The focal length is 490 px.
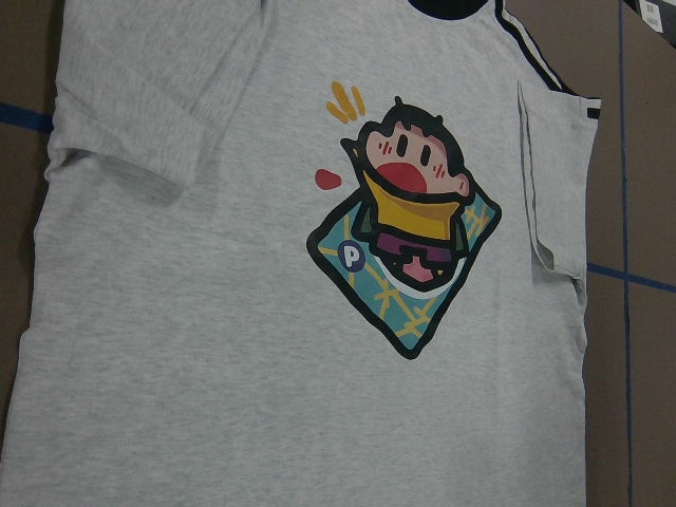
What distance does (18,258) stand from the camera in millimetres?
258

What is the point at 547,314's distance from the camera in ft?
1.697

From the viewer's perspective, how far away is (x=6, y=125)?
261 mm

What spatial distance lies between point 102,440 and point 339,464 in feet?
0.555

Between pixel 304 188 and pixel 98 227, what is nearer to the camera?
pixel 98 227

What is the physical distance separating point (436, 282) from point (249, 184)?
19.7 cm

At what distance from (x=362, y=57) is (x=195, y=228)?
0.199 m

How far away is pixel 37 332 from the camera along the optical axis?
0.256 metres

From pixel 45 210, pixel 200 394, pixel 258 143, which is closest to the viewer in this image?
pixel 45 210

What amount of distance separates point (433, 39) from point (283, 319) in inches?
11.34

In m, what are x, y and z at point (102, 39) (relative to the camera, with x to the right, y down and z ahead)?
(-0.133, -0.123, 0.277)

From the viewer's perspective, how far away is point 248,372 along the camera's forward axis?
12.96 inches

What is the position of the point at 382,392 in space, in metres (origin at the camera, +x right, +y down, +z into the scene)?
(0.036, 0.109, 0.394)

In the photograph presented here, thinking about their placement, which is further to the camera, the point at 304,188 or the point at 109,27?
the point at 304,188

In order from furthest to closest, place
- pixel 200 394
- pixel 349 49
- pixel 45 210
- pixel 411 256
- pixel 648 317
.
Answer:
pixel 648 317, pixel 411 256, pixel 349 49, pixel 200 394, pixel 45 210

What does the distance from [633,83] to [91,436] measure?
78.6cm

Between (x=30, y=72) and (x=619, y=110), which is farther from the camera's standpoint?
(x=619, y=110)

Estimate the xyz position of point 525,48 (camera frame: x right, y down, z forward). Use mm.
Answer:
(207, -231, 544)

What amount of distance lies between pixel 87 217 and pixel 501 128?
0.392m

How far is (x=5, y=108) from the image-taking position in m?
0.262

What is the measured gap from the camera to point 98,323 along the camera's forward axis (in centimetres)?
27.3

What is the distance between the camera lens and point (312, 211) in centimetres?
36.6

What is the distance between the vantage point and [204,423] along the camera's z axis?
30.9 cm
